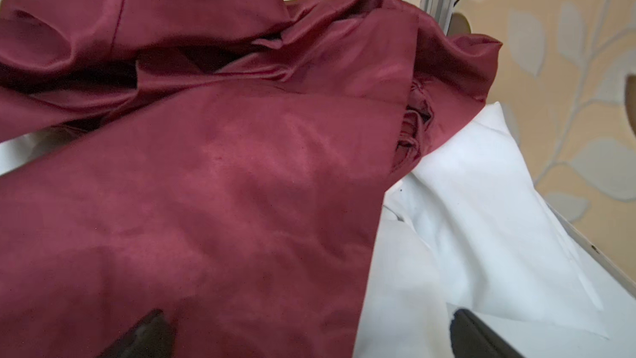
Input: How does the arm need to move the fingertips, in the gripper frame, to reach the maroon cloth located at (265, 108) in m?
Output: Left 0.018 m; up 0.048 m; forward 0.070 m.
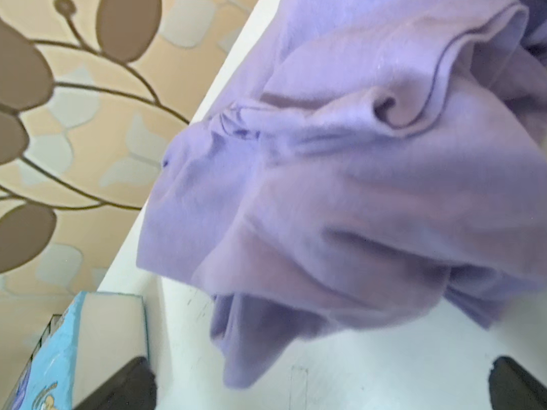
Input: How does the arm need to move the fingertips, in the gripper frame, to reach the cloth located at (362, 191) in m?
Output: Right 0.014 m; up 0.042 m; forward 0.023 m.
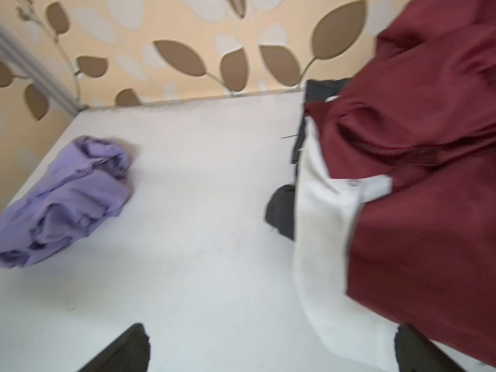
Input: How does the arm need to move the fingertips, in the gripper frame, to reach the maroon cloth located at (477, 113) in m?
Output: Right 0.153 m; up 0.056 m; forward 0.123 m.
